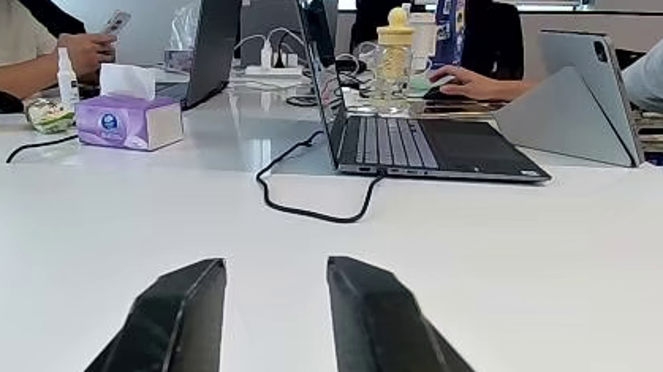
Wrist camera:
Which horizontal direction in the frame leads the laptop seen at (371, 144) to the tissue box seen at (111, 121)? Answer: left
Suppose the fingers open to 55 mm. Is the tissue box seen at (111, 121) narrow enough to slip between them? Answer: no
